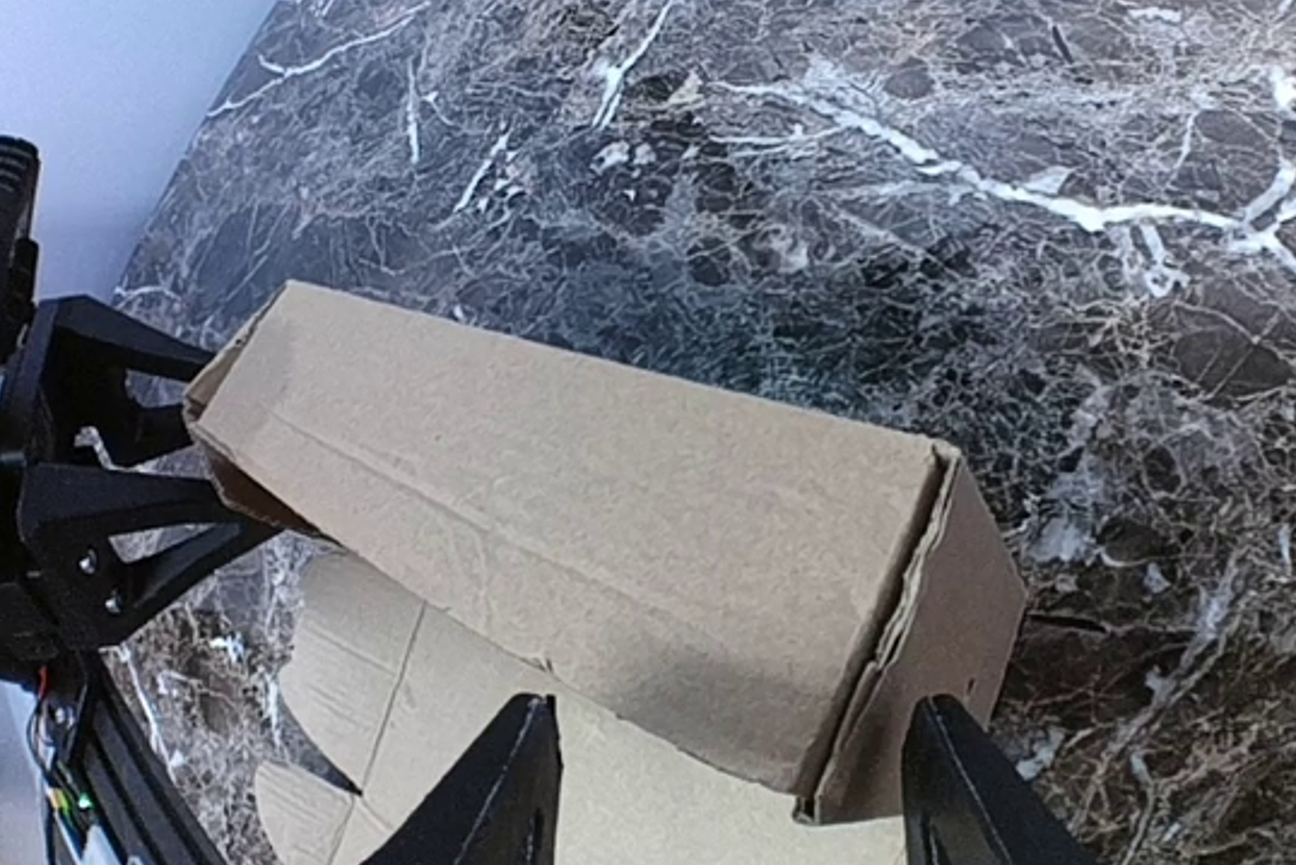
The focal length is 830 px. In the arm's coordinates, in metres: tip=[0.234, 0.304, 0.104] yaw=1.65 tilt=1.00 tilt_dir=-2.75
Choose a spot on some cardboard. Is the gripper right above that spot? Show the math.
Cardboard: at (393, 687)
Spot straight below the gripper: (737, 737)
Error right in the picture: about -0.172 m
Error up in the picture: about 0.007 m
Picture right, in the arm's axes = (cos(yaw), sin(yaw)) = (cos(1.65), sin(1.65)) = (-0.079, 0.997)
Picture up, in the arm's axes = (-sin(yaw), cos(yaw)) = (-0.997, -0.079)
Move = error right * picture right + error up * picture up = -0.172 * (-0.079, 0.997) + 0.007 * (-0.997, -0.079) = (0.007, -0.172) m
Goal = tip + move = (0.234, 0.304) + (0.007, -0.172) = (0.241, 0.132) m
Distance to move = sqrt(0.007^2 + (-0.172)^2) = 0.172 m
Lined up (within 0.02 m)? 0.172 >= 0.02, so no
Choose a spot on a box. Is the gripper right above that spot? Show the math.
Box: at (745, 574)
Spot straight below the gripper: (737, 737)
Error right in the picture: about -0.001 m
Error up in the picture: about 0.022 m
Picture right, in the arm's axes = (cos(yaw), sin(yaw)) = (cos(1.65), sin(1.65)) = (-0.079, 0.997)
Picture up, in the arm's axes = (-sin(yaw), cos(yaw)) = (-0.997, -0.079)
Move = error right * picture right + error up * picture up = -0.001 * (-0.079, 0.997) + 0.022 * (-0.997, -0.079) = (-0.022, -0.003) m
Goal = tip + move = (0.234, 0.304) + (-0.022, -0.003) = (0.212, 0.301) m
Distance to move = sqrt((-0.022)^2 + (-0.003)^2) = 0.022 m
Lined up (within 0.02 m)? 0.022 >= 0.02, so no
